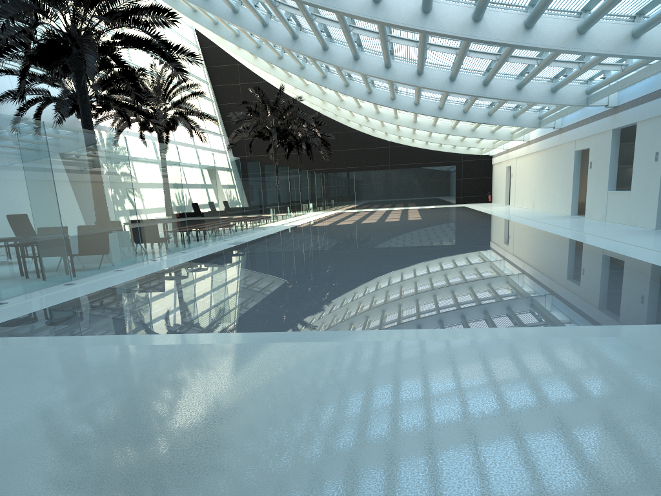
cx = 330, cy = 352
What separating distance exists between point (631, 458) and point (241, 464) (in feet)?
6.08

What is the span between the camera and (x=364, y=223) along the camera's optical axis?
23657 mm

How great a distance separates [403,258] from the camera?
11143 millimetres

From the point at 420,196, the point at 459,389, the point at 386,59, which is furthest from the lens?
the point at 420,196

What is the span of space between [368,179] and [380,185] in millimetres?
921

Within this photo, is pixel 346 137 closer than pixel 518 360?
No

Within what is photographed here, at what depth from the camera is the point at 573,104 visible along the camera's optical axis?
16.1 metres

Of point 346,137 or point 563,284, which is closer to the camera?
point 563,284

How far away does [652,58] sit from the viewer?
10415mm

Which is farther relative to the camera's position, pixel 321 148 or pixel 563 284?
pixel 321 148

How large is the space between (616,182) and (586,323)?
50.8ft

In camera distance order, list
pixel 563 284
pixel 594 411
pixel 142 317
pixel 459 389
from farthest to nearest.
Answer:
1. pixel 563 284
2. pixel 142 317
3. pixel 459 389
4. pixel 594 411

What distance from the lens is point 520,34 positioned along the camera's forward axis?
10486 mm

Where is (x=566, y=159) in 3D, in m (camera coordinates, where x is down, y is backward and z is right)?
(-7.26, -21.20, 8.89)

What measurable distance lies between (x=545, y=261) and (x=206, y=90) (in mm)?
36133

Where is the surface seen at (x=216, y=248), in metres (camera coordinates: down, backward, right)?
(-2.87, -15.49, -3.14)

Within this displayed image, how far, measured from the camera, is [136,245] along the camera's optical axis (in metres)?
12.4

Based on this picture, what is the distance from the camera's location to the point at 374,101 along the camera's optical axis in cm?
2232

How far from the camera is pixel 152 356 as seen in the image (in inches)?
189

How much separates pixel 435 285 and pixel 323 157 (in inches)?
1268

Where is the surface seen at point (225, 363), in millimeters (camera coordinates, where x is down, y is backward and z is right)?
(89, -4481, -835)

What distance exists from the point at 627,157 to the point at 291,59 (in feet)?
42.7

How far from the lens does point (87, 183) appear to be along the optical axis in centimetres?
1052
